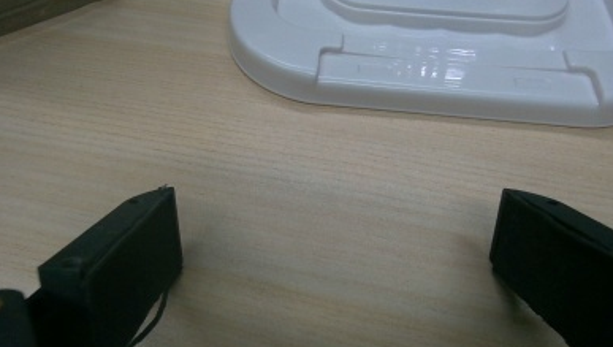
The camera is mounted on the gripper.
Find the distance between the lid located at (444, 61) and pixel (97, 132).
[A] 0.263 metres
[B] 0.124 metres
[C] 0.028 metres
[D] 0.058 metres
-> B
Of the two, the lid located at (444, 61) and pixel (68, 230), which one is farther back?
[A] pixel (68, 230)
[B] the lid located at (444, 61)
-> B
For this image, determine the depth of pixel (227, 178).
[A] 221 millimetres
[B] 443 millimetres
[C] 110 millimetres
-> C
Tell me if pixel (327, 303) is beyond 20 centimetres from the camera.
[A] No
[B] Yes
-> A
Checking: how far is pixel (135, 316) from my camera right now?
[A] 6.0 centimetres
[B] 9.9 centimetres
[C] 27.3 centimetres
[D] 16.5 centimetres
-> A
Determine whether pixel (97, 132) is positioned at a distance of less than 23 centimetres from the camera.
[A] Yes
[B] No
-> A
